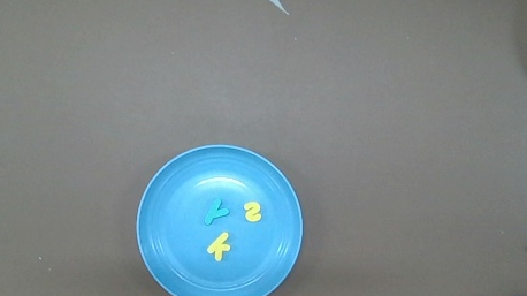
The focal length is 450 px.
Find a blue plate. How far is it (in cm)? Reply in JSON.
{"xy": [219, 225], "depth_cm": 54.6}
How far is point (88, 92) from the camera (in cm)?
54.4
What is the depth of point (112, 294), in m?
0.56
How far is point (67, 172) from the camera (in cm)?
55.0
